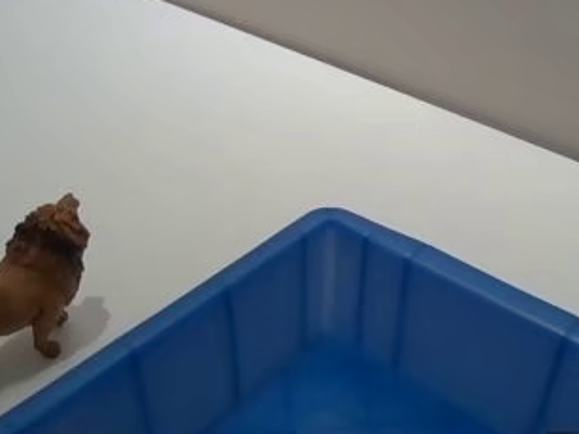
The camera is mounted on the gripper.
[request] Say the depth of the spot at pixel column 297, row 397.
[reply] 33.3cm.
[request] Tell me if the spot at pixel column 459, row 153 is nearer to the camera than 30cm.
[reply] No.
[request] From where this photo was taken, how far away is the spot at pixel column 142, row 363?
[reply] 27.3cm.
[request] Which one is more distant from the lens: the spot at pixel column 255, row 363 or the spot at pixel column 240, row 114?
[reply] The spot at pixel column 240, row 114.
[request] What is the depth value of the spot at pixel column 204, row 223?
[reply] 44.9cm.
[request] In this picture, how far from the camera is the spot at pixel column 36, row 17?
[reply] 69.5cm.
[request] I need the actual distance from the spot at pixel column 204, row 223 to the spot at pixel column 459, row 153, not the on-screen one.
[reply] 18.7cm.
